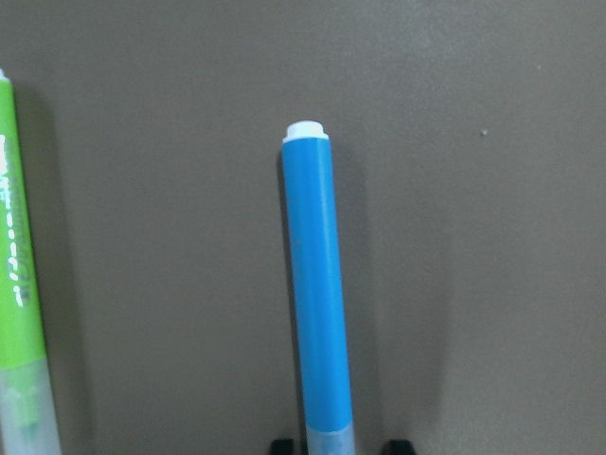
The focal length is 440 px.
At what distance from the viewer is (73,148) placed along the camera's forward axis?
0.14 meters

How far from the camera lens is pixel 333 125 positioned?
0.14 meters

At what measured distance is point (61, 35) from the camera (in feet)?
0.47

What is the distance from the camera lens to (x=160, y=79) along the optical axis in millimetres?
143

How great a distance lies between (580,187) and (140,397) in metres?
0.16

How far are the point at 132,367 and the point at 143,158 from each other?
6.9 centimetres

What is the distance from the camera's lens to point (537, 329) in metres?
0.14

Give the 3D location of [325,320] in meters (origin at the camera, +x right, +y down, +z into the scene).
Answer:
(0.007, 0.029, 0.132)

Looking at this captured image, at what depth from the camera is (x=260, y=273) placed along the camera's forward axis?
14.4cm

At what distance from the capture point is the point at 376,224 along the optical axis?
0.14m

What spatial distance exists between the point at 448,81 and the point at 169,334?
4.88 inches

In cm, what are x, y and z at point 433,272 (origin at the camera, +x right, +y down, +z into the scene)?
(4.3, 1.5, 14.5)

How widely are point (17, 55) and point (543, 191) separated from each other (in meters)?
0.18

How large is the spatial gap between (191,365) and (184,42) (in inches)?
4.19

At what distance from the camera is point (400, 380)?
5.72 inches

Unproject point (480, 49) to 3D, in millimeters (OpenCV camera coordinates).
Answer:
(58, -58, 143)

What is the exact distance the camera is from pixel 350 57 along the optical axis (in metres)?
0.14

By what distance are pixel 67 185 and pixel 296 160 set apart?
0.08m
